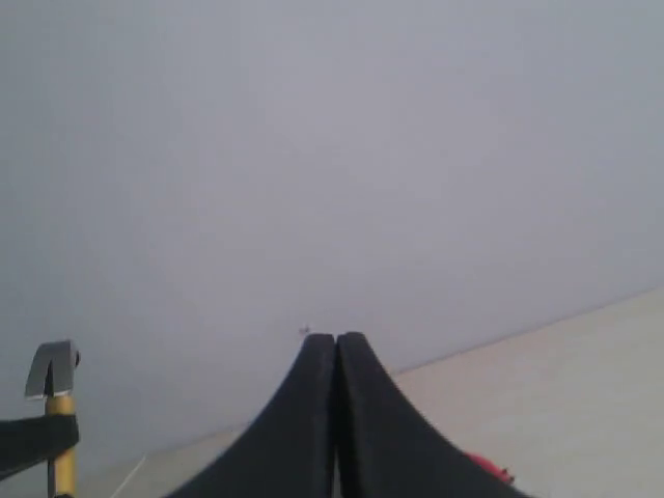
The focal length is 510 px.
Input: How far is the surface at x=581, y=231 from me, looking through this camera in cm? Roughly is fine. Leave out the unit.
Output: 60
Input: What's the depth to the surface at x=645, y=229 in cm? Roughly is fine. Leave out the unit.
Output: 58
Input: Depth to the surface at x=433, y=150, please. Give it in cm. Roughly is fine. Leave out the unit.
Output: 61
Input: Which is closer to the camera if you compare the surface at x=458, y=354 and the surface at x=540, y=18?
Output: surface at x=540, y=18
